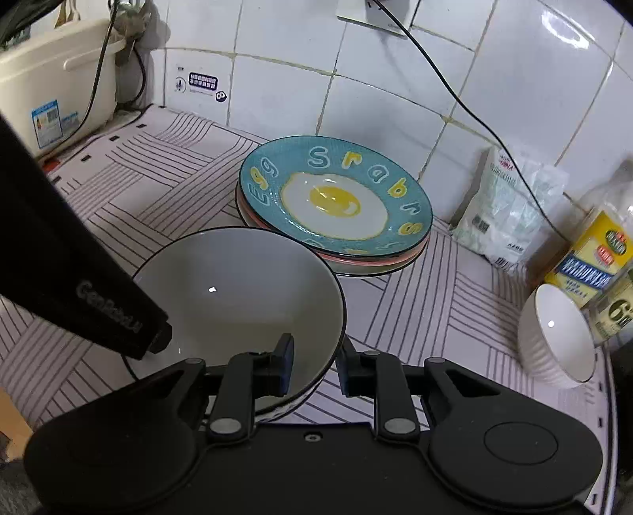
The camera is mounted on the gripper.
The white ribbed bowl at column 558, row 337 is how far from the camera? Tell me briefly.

Estimated at 0.239 metres.

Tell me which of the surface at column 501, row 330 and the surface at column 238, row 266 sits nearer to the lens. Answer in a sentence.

The surface at column 238, row 266 is nearer the lens.

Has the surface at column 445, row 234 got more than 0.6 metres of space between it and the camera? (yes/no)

no

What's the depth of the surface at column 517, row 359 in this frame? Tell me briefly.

Roughly 0.246 metres.

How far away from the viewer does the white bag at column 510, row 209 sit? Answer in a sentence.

It's roughly 0.271 metres from the lens.

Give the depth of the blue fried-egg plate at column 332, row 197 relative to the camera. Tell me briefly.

0.302 metres, roughly.

